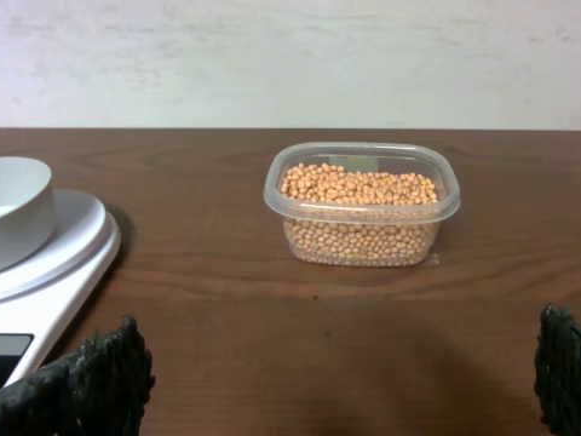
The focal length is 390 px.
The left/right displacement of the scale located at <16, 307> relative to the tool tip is 0.23 m left.
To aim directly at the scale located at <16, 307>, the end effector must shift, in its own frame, down.
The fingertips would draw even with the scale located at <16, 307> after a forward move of 0.15 m.
